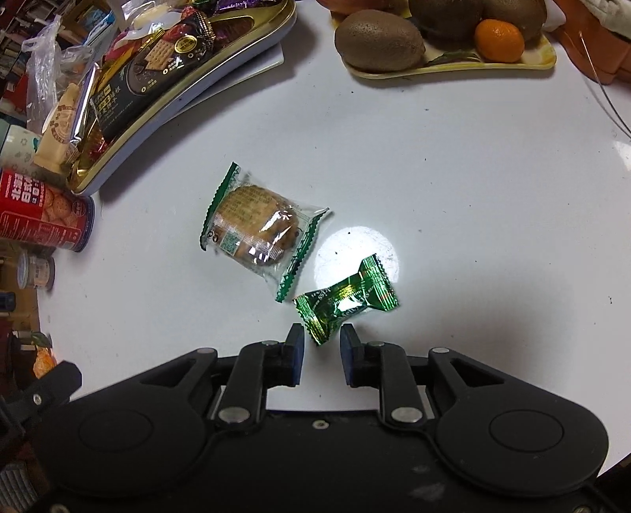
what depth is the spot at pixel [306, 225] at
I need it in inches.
About 7.3 in.
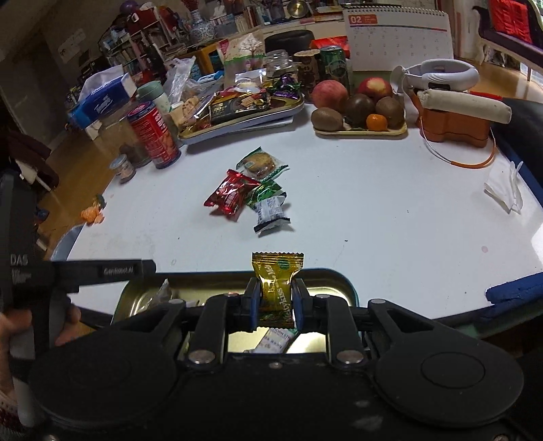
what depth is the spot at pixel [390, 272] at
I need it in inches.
About 10.5 in.
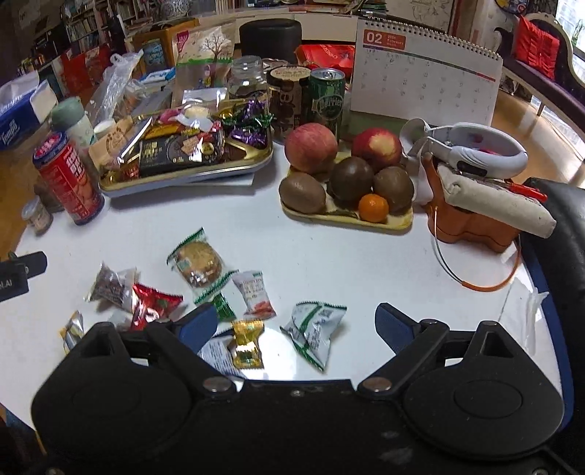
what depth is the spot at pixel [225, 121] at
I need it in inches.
About 15.7 in.
